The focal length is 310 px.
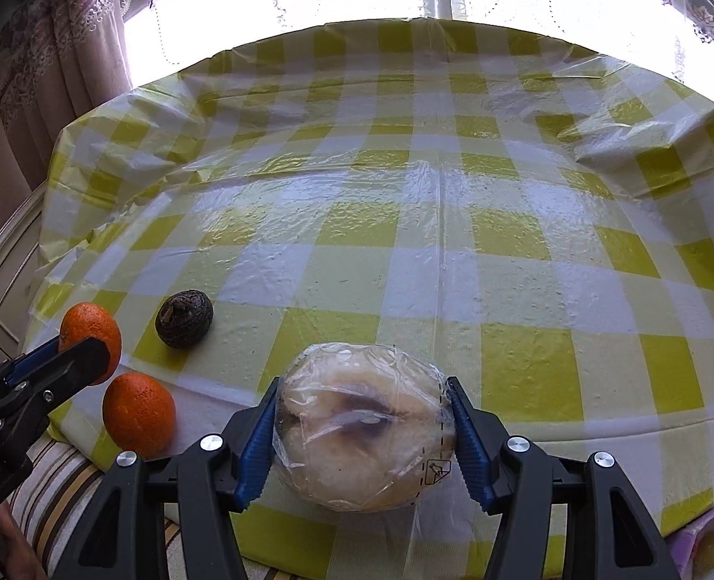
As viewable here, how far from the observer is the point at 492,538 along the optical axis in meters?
0.086

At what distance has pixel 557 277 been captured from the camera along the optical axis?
0.558ft

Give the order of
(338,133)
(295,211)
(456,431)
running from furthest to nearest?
(338,133) > (295,211) > (456,431)

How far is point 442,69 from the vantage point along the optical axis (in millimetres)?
388

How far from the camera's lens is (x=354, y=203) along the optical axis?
0.247 m

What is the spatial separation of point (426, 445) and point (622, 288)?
0.186 metres

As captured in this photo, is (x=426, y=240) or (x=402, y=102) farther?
(x=402, y=102)

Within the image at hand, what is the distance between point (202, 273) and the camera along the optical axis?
21.8cm

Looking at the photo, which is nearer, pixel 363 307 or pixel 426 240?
pixel 363 307

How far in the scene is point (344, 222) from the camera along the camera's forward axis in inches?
9.08

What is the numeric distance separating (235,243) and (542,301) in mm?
227

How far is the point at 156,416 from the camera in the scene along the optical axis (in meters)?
0.117

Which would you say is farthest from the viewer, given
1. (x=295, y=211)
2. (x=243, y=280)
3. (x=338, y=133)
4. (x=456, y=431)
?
(x=338, y=133)

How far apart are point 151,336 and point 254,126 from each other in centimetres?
38.9

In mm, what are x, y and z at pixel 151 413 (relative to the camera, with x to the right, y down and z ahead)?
(-100, 58, 115)

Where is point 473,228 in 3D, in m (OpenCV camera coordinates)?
(0.085, -0.046, 0.209)

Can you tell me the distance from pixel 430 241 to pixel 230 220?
179mm

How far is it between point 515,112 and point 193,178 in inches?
17.54

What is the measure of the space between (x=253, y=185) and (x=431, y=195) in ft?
0.605

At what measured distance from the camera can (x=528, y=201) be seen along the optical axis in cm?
22.6

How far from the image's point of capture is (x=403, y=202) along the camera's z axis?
0.239 meters

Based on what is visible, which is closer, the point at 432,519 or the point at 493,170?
the point at 432,519

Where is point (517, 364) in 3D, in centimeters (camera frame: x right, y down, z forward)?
(8.2, 3.7, 13.7)
